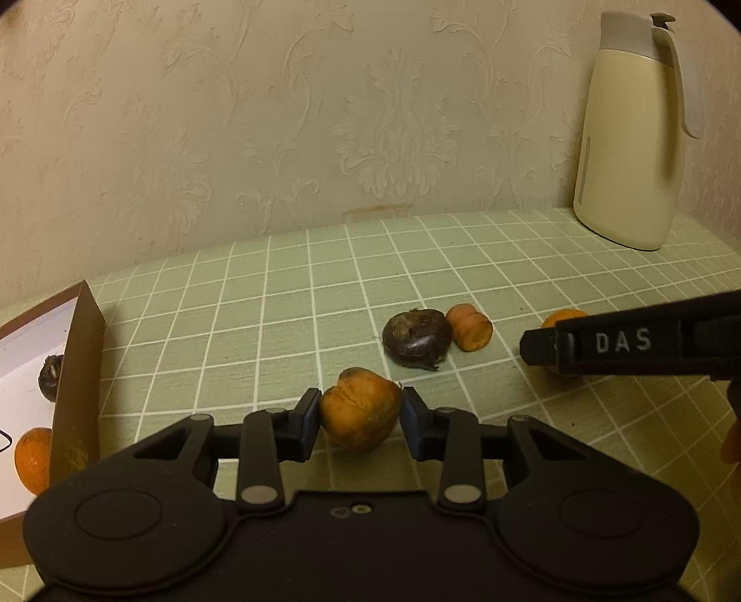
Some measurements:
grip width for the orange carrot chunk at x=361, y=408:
0.032 m
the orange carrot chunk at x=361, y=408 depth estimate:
0.131 m
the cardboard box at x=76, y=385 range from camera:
0.148 m
